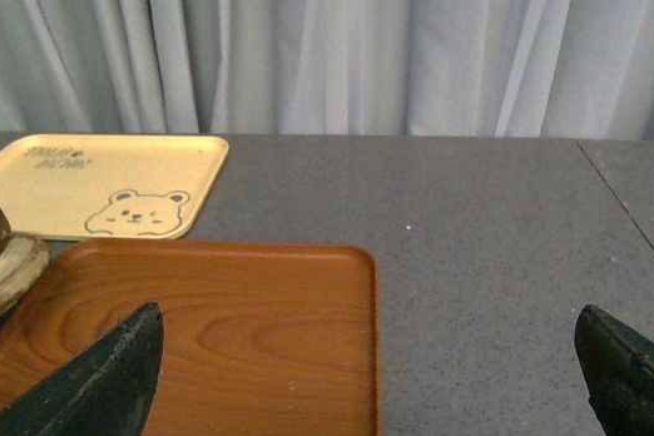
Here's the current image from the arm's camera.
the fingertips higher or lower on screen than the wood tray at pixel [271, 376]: higher
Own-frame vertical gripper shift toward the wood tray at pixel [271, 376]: down
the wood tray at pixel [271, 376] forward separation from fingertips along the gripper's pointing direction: 18.4 cm
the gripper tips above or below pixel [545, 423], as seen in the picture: above
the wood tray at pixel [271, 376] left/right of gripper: left
